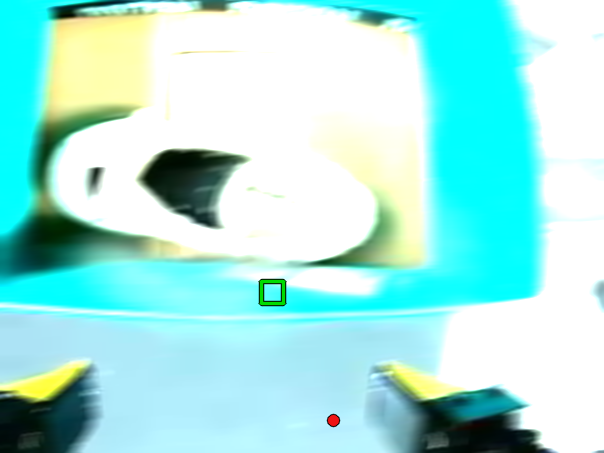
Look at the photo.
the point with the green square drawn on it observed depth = 22.9 centimeters.
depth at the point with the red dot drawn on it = 36.0 centimeters.
